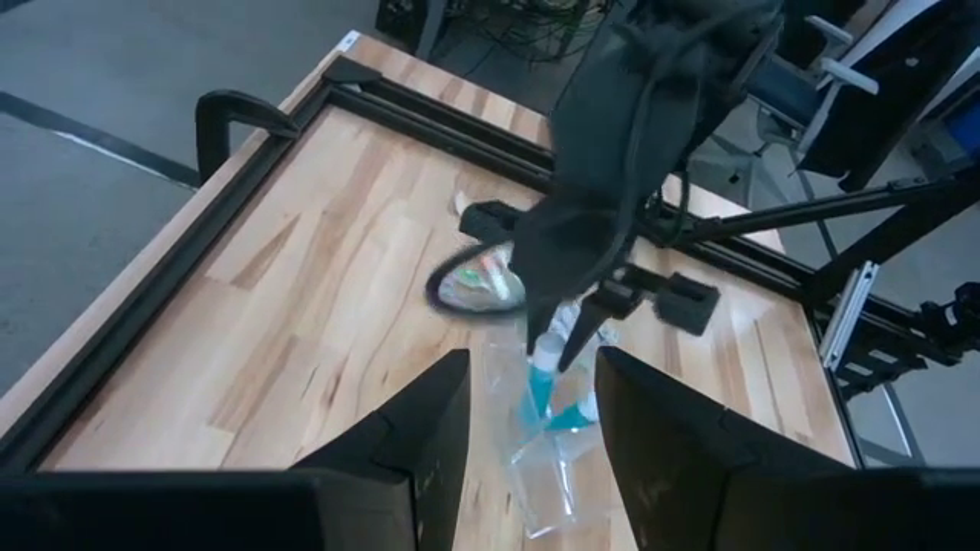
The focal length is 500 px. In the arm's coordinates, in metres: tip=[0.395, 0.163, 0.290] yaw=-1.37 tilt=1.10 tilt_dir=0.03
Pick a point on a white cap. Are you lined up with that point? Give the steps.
White cap: at (548, 345)
Spot straight below the gripper: below the image
Error right in the image ~ 0.095 m
Error up in the image ~ 0.147 m
Image right, in the arm's axes = (cos(yaw), sin(yaw)) = (cos(-1.37), sin(-1.37)) = (0.199, -0.980)
Image up, in the arm's axes = (-sin(yaw), cos(yaw)) = (0.980, 0.199)
Move = error right * image right + error up * image up = 0.095 * (0.199, -0.980) + 0.147 * (0.980, 0.199) = (0.163, -0.064) m
Goal = tip + move = (0.395, 0.163) + (0.163, -0.064) = (0.558, 0.099) m
Distance to move = sqrt(0.163**2 + (-0.064)**2) = 0.175 m
Lined up (within 0.02 m)? 0.175 >= 0.02, so no
